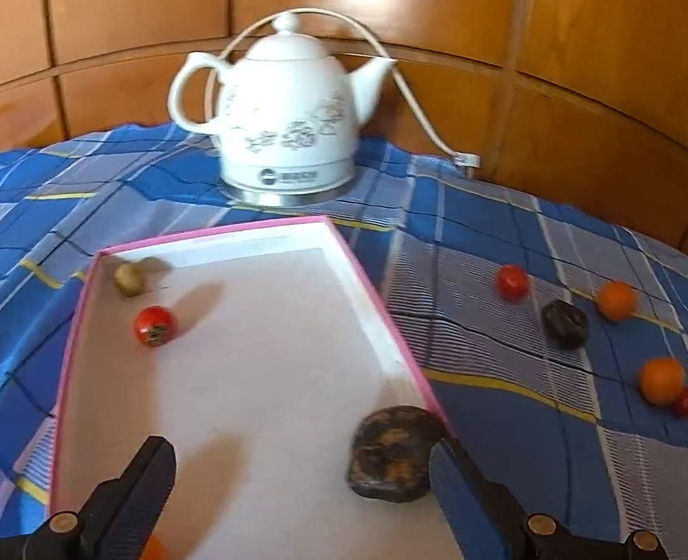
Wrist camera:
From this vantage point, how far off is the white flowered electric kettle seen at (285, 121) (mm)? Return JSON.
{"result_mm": 347}
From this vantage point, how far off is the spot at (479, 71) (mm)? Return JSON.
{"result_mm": 464}
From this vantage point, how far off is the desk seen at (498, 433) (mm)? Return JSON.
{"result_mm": 203}
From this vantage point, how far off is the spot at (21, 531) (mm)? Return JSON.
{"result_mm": 124}
